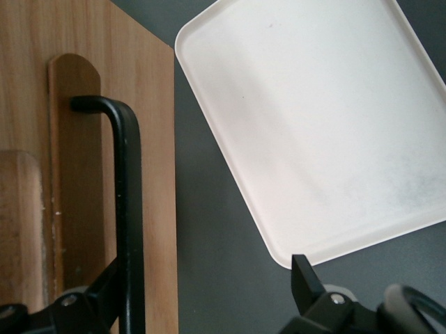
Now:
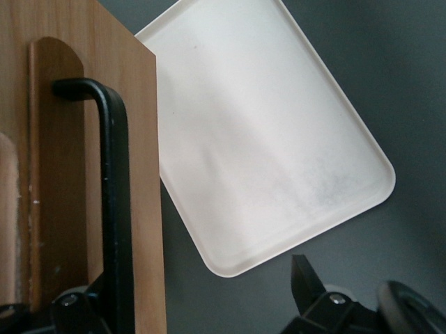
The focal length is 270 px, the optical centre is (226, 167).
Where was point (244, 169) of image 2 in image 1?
[318, 162]
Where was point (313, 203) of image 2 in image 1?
[392, 203]
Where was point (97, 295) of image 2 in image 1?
on the gripper
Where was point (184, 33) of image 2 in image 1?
[259, 9]
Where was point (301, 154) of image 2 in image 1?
[384, 150]
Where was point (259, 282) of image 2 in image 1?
[325, 277]
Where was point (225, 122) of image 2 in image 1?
[300, 110]
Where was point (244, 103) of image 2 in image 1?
[323, 91]
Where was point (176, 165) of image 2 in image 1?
[244, 152]
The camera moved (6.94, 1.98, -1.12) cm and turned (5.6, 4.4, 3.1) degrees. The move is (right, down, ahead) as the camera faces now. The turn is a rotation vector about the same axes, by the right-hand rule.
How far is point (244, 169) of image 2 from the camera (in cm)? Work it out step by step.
Same point in image 1: (318, 162)
Lens distortion: small
Without the rotation = (318, 162) rotated by (-5.6, -4.4, -3.1) degrees = (296, 184)
Parallax in x = 296 - 244 = 52 px
Pixels from centre = 296 - 226 = 70 px
Depth = (focal length * move right - pixels from centre * move ahead) / parallax = (270 * 6.94 - 70 * (-1.12)) / 52 = (1873.8 - (-78.4)) / 52 = 1952.2 / 52 = 37.5 cm
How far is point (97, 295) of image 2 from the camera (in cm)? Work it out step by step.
Same point in image 1: it moves with the camera, so can't triangulate
Estimated depth ~ 10.7 cm
